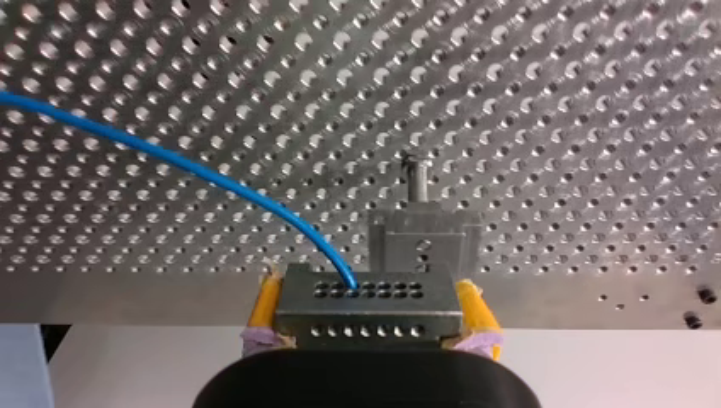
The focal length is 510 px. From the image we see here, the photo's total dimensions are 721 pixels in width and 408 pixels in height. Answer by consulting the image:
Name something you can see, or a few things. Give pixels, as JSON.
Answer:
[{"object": "connector", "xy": [366, 294]}, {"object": "holder", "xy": [422, 237]}]

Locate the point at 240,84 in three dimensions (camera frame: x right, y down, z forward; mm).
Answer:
(-66, -72, 276)

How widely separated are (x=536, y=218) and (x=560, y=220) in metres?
0.02

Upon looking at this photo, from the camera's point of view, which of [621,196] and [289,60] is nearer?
[289,60]

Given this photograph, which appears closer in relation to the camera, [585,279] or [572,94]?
[572,94]

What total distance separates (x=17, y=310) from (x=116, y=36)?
10.34 inches

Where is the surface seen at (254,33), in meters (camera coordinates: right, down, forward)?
(-0.054, -0.092, 0.256)

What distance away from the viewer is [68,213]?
33.9cm

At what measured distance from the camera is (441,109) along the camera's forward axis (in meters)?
0.28

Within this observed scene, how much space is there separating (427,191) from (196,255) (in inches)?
6.58

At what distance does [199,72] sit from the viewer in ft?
0.89

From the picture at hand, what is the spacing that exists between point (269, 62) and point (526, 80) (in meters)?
0.14

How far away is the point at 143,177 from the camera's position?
1.040 feet

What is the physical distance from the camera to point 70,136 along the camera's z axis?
0.30 m

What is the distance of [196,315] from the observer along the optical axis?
1.295 ft

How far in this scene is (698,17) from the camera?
9.67 inches

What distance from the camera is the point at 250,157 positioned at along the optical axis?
30.1cm

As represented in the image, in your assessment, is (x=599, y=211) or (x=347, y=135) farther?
(x=599, y=211)
